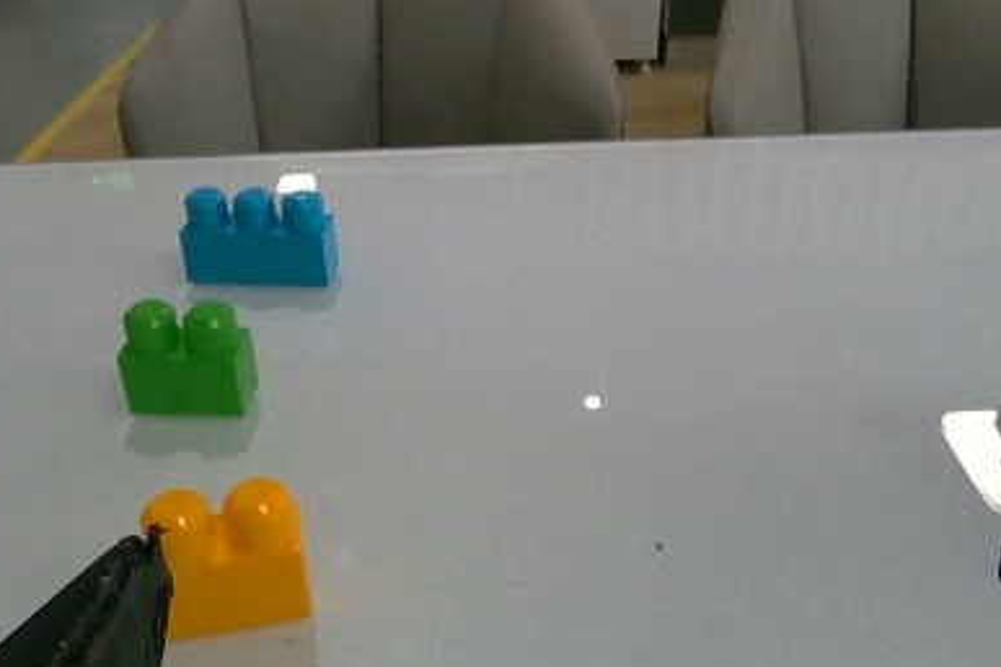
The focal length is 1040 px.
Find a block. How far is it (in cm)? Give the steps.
Pixel: (239, 241)
Opposite edges: (182, 234), (334, 239)
Span in pixels = sqrt((334 - 182)^2 + (239 - 234)^2) = 152 px
Real span: about 10.0 cm
Distance = focal length * real span / span in pixels = 1040 * 10.0 / 152 = 68.4 cm
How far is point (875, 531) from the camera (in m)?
0.46
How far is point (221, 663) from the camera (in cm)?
40.8
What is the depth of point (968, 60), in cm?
103.5
